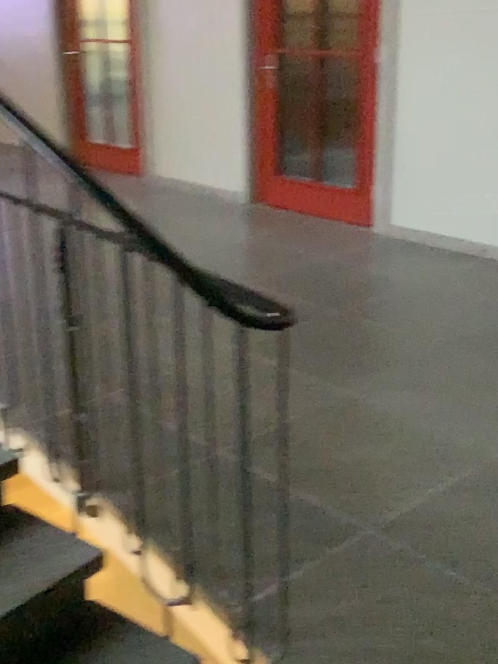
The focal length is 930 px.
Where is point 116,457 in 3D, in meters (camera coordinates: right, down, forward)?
(-0.44, 0.42, 3.11)

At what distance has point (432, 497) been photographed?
2.92m

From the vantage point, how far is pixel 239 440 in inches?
102

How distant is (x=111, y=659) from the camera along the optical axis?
2.04 m

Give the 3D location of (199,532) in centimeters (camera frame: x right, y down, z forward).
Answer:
(-14, 58, 272)

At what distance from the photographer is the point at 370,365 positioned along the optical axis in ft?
12.8

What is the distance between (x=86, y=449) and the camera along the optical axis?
3.10 m

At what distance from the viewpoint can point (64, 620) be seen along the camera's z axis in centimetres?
214

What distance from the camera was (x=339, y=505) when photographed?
9.46 feet

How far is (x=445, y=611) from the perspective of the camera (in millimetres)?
2406

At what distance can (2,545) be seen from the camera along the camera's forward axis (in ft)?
7.31
